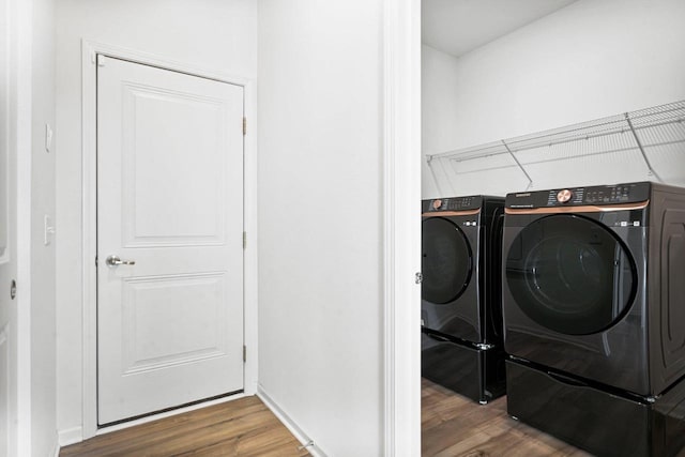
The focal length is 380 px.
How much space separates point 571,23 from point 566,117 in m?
0.63

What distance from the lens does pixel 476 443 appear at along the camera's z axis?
186cm

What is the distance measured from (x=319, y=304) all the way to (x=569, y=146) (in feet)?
6.72

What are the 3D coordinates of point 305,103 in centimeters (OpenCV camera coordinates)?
(-18, -62, 186)

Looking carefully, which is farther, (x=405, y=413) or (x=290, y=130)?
(x=290, y=130)

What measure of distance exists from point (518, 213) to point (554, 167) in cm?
91

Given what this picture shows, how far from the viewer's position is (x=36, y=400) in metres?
1.31

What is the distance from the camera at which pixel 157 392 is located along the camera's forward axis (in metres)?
2.10

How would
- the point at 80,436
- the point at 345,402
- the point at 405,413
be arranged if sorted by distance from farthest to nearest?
the point at 80,436
the point at 345,402
the point at 405,413

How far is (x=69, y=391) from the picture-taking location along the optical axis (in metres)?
1.87

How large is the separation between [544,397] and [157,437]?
1.95 metres

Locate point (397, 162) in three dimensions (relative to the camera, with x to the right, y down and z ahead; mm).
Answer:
(192, -231, 1314)

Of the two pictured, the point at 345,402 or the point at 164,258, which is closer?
the point at 345,402

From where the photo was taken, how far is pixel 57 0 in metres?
1.83

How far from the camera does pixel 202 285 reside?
88.0 inches

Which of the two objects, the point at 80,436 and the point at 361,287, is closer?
the point at 361,287

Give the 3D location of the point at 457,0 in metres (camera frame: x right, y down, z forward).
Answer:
(0.78, -1.55, 2.57)

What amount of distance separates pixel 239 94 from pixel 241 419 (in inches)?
74.7

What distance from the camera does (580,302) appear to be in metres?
1.73

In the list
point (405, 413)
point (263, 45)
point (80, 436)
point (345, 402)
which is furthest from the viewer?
point (263, 45)

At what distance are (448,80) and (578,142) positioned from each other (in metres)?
1.23

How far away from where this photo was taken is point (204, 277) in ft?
7.35

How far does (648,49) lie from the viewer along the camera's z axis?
2.20 m
